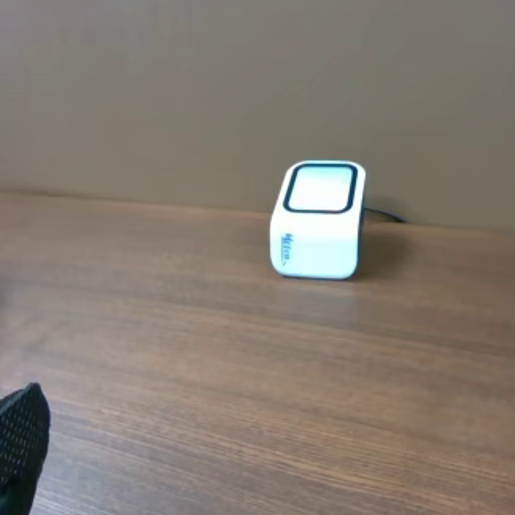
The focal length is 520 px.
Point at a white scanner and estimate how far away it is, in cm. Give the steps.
Pixel: (318, 210)
Edges: (273, 215), (361, 222)
Apparent size = √((361 - 273)² + (222 - 215)²) = 88 px
Physical size ≈ 9.0 cm
Distance from the camera = focal length · physical size / apparent size = 520 · 9.0 / 88 = 53.2 cm
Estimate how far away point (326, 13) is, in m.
0.571
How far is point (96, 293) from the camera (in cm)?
52.9
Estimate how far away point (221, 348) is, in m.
0.431
